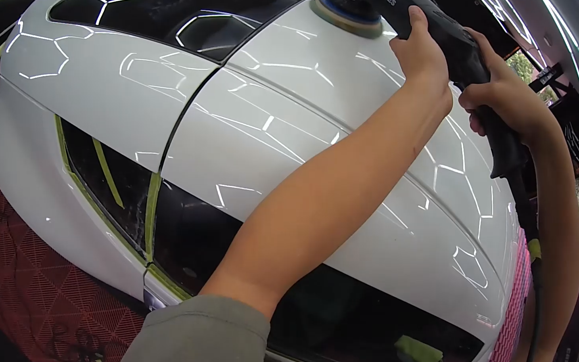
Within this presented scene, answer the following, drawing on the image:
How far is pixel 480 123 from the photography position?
0.19 metres

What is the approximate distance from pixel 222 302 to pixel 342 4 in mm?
422

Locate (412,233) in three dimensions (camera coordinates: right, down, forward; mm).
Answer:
(163, 65, 285)

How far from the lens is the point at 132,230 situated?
333mm

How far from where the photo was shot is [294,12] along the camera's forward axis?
0.61 m

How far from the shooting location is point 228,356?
115mm

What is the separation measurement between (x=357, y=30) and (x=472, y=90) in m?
0.23

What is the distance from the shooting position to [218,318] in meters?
0.13

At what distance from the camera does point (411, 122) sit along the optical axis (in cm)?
17.2

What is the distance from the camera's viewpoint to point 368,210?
0.613ft

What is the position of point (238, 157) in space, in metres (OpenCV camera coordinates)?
(-0.073, -0.035, 0.348)

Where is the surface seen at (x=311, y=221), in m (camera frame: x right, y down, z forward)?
(0.015, 0.027, 0.162)

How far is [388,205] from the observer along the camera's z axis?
0.29 metres

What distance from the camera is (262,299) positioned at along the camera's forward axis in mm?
153
